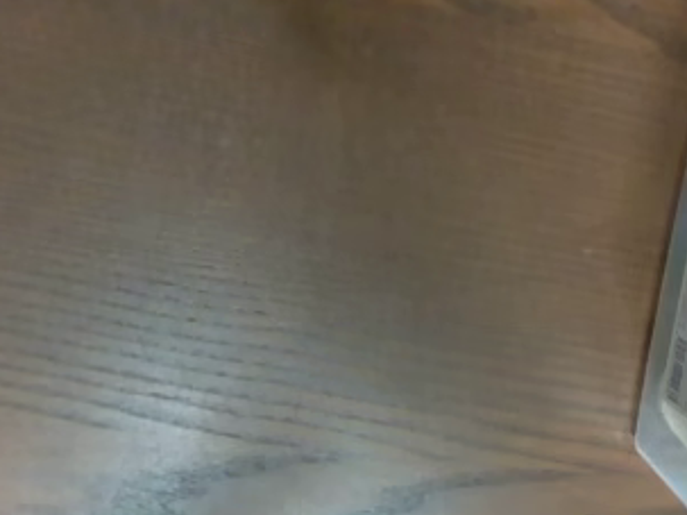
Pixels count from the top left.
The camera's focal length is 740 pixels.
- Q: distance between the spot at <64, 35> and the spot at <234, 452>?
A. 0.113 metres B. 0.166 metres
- B. 0.166 metres
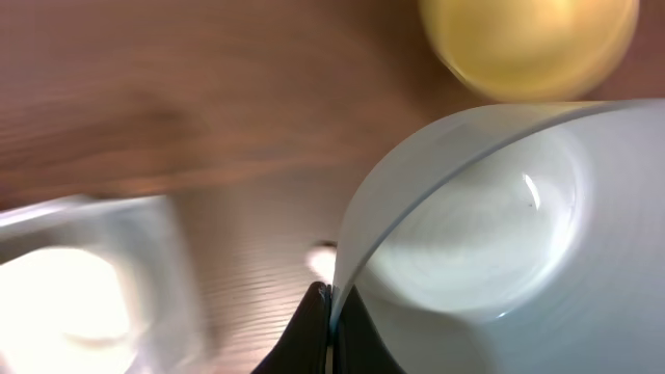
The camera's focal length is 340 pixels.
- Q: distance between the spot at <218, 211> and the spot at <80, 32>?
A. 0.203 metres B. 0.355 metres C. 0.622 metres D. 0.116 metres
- A. 0.203 metres
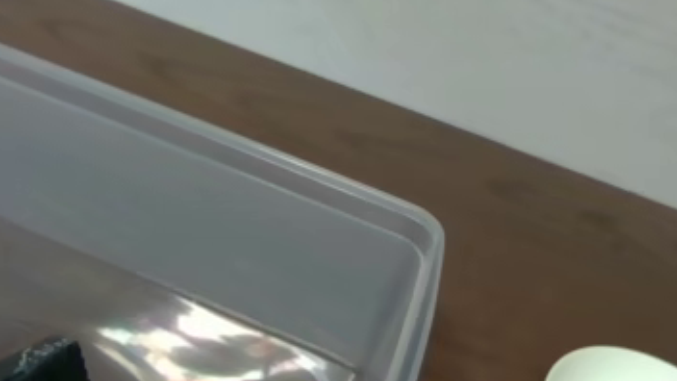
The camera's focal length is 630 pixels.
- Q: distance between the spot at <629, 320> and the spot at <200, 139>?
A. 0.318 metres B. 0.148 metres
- A. 0.318 metres
